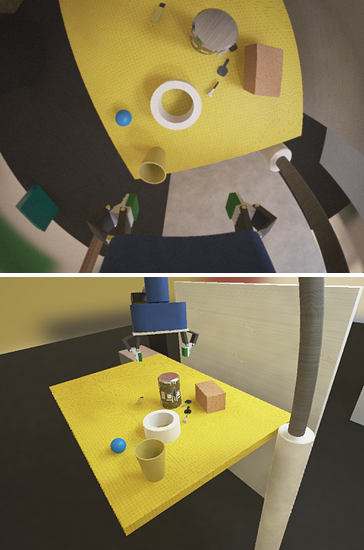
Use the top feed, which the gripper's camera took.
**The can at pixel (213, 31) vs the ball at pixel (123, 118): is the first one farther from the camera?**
no

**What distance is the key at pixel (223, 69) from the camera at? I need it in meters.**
0.301

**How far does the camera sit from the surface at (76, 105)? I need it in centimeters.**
104.6

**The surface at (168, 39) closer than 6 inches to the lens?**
no

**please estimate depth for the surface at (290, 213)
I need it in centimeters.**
42.4

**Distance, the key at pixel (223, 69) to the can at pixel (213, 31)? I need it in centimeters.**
13.1

